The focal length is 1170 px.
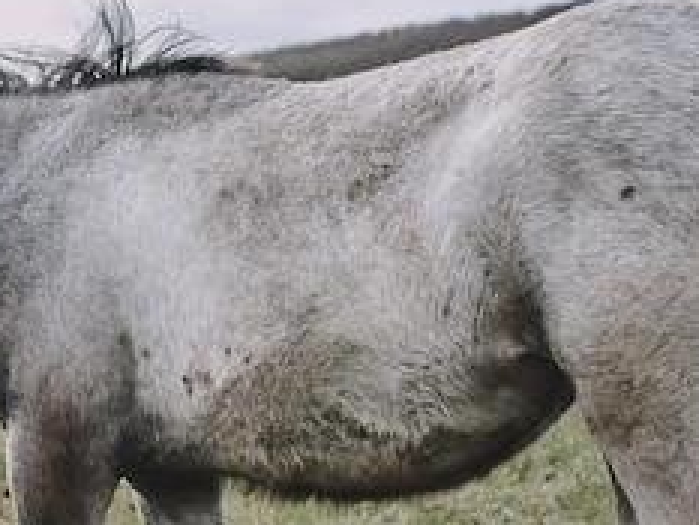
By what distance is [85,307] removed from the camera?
2.96m

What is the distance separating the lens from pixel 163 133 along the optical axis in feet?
10.4

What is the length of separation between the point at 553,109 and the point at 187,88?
119 cm

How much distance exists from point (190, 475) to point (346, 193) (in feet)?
3.03

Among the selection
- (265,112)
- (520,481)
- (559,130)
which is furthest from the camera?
(520,481)

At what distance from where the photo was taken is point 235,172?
293 cm

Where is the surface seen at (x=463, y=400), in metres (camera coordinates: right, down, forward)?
(0.24, 0.30, 2.61)

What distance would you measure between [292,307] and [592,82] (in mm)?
782

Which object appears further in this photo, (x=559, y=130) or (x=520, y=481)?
(x=520, y=481)

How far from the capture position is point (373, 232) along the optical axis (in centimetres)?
266

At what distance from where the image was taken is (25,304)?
303 centimetres

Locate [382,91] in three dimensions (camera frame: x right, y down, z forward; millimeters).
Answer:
(66, -392, 2846)

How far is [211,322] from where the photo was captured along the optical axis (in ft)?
9.26

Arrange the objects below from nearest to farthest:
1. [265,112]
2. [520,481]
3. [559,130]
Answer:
1. [559,130]
2. [265,112]
3. [520,481]

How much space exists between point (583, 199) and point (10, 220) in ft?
5.13

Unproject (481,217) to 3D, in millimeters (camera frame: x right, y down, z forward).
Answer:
(260, -87, 2515)

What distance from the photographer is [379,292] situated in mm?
2639

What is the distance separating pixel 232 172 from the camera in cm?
294

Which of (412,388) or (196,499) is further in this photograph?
(196,499)

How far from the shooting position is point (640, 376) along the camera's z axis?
238cm

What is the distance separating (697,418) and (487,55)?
3.02 feet

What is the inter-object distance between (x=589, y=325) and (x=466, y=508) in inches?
178
